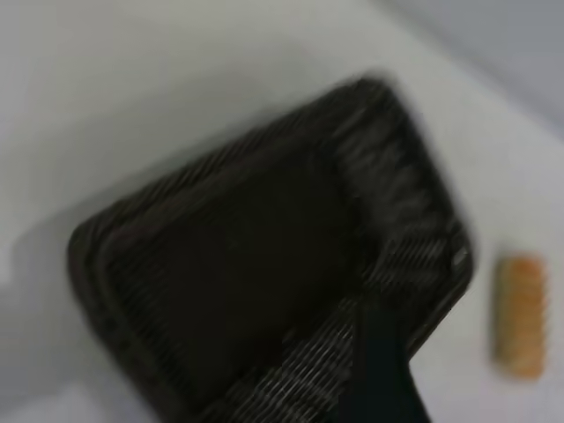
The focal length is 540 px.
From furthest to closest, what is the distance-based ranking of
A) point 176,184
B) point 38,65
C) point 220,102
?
point 220,102 → point 38,65 → point 176,184

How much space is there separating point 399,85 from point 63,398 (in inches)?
17.71

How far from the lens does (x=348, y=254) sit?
50.2cm

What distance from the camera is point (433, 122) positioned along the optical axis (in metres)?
0.62

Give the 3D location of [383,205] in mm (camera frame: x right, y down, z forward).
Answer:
(88, -11, 498)

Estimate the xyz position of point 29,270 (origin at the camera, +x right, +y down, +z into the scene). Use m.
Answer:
(-0.163, 0.033, 0.344)

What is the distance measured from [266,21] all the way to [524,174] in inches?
16.26

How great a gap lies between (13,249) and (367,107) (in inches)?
11.23

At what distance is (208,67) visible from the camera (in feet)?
1.49

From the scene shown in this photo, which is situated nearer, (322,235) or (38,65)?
(38,65)

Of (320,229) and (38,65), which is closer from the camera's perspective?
(38,65)

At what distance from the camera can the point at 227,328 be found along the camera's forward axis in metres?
0.41

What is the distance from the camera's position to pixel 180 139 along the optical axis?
1.395 ft

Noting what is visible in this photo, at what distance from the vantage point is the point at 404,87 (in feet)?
1.97

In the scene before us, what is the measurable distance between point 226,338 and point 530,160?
522 mm

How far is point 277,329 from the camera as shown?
435mm

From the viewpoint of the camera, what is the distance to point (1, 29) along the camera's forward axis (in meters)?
0.36

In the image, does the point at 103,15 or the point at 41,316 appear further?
the point at 103,15

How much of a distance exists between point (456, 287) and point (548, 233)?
1.122 feet

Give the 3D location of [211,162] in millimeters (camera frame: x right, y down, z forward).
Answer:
(-47, -34, 333)

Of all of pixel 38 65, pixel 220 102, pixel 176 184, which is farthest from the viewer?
pixel 220 102

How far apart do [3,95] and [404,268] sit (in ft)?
1.14

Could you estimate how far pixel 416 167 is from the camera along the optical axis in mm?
459
